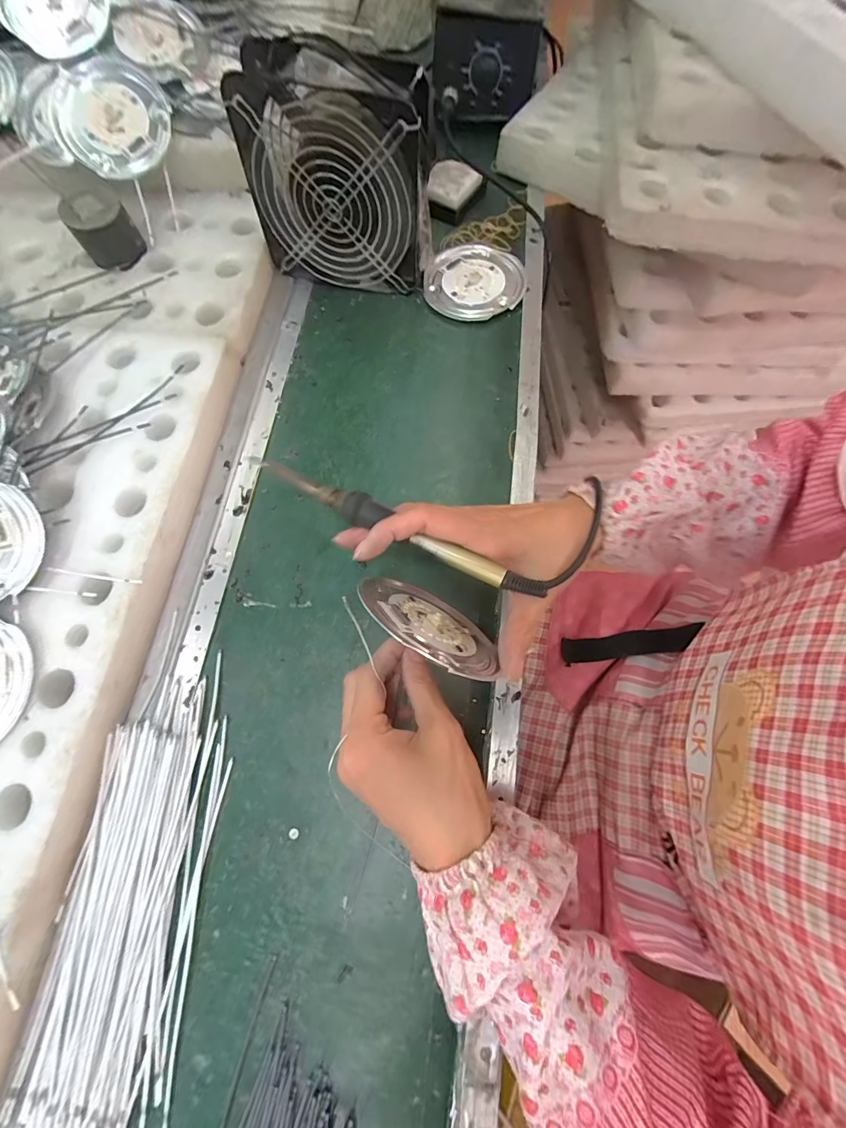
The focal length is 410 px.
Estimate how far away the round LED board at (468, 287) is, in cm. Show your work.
Endpoints: (423, 283), (525, 283)
Real size: about 10.7 cm
Size in pixels = 525 - 423 = 102 px
Depth = focal length * real size / size in pixels = 410 * 10.7 / 102 = 43.0 cm
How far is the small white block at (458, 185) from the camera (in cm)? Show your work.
Endpoints: (431, 167), (479, 190)
Real size: about 5.9 cm
Size in pixels = sqrt((479 - 431)^2 + (190 - 167)^2) = 53 px
Depth = focal length * real size / size in pixels = 410 * 5.9 / 53 = 45.6 cm
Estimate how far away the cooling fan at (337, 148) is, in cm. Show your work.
Endpoints: (327, 36), (327, 284)
Real size: about 22.0 cm
Size in pixels = 284 - 36 = 248 px
Depth = focal length * real size / size in pixels = 410 * 22.0 / 248 = 36.4 cm
